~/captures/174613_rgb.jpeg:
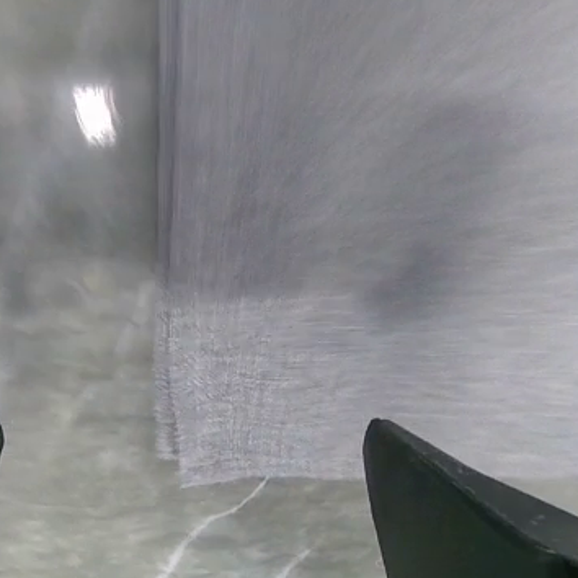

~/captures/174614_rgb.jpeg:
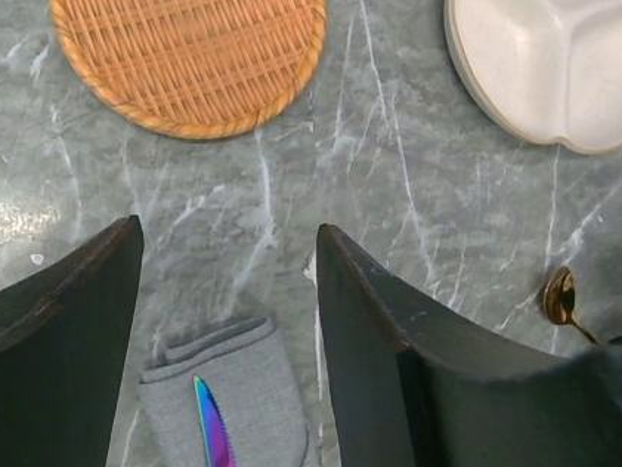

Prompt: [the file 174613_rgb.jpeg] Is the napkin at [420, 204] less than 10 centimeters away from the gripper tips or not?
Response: Yes

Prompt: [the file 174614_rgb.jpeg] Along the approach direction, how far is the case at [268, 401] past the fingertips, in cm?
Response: 3.8 centimeters

